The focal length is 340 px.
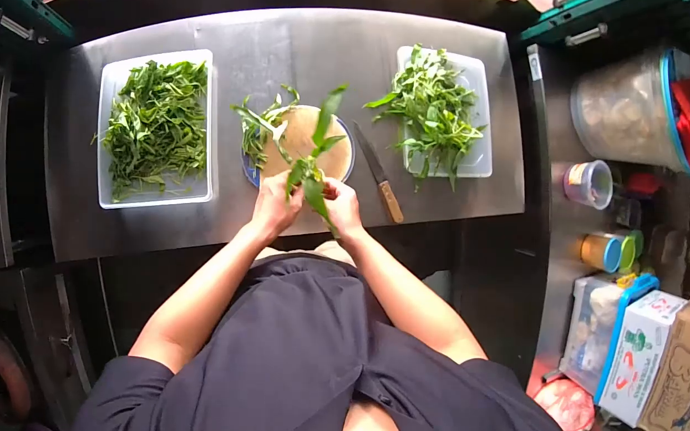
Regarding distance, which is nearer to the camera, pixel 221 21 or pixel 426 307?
pixel 426 307

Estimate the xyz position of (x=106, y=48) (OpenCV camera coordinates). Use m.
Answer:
(-0.602, -0.453, 0.645)

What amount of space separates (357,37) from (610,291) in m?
1.106

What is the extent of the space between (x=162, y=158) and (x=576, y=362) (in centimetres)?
147.3

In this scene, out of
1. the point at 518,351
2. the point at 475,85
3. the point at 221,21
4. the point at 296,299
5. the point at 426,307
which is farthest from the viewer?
the point at 518,351

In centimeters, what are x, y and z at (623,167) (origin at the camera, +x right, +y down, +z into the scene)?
(102.8, -20.2, 93.1)

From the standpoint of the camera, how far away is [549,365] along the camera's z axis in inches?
40.88

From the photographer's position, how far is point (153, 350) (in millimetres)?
347

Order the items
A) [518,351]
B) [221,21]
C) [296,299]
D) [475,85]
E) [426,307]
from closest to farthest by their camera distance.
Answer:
1. [296,299]
2. [426,307]
3. [221,21]
4. [475,85]
5. [518,351]

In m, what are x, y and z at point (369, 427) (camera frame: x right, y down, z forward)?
(0.020, 0.150, 0.209)

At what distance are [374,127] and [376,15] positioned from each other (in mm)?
318

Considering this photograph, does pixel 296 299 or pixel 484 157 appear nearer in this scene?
pixel 296 299

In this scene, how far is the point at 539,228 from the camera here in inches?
39.61

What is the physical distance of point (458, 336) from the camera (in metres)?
0.458

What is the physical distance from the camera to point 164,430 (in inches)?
6.84

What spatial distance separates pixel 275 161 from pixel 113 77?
47.3cm

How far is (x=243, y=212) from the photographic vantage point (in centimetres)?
79.8

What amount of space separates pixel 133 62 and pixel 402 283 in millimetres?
780

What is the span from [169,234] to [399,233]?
875 millimetres

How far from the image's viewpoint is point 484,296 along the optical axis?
1.379 meters

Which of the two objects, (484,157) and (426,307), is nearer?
(426,307)

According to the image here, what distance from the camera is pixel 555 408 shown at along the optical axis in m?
0.947

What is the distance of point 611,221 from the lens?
1.031m
